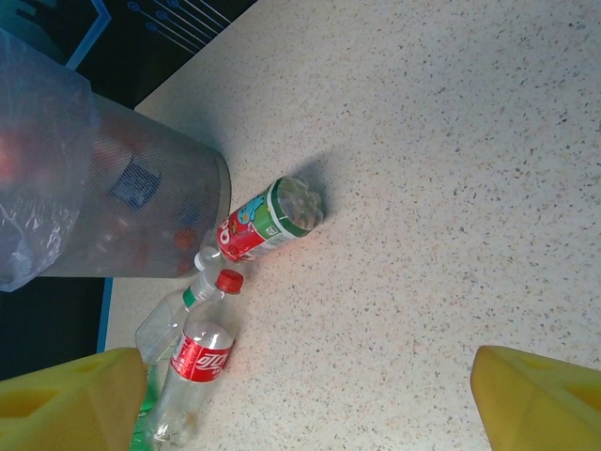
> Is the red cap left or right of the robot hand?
Left, that's it.
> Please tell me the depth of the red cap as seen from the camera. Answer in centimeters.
Estimated at 42.3 centimetres.
